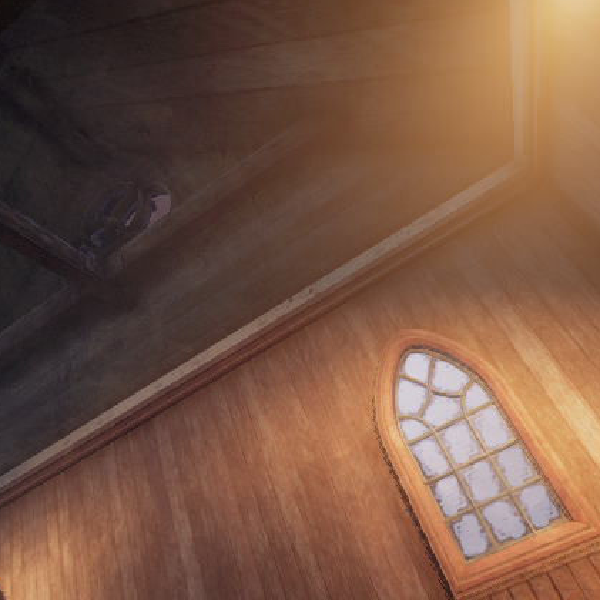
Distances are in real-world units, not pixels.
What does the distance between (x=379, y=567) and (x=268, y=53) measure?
16.7 ft

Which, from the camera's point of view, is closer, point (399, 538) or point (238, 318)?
point (399, 538)

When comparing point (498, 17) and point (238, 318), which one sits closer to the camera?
point (498, 17)

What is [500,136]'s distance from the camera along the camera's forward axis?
4861 mm

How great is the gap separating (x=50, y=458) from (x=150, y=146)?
16.1 ft

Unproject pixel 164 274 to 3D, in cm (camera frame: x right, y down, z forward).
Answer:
(-187, -31, 644)

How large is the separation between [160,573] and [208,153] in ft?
18.7

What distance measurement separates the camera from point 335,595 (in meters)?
3.60

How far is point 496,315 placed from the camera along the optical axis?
4145 millimetres

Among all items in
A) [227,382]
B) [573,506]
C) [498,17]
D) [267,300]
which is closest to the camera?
[573,506]

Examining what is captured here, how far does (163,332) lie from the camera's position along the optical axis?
5953mm

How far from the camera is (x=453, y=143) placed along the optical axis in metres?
5.18

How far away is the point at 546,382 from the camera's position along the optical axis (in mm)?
3698

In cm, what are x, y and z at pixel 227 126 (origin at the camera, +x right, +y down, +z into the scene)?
(-96, -225, 644)

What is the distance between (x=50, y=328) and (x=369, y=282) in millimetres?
4397

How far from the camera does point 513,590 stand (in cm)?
308

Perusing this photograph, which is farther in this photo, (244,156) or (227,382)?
(244,156)

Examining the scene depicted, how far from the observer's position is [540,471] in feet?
11.1

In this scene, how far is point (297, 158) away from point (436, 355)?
2.88 meters

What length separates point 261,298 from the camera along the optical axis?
549cm

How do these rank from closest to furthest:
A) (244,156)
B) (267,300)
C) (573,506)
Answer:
(573,506), (267,300), (244,156)

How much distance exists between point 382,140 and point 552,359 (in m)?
3.16

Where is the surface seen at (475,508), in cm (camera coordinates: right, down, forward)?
(142, 169, 348)
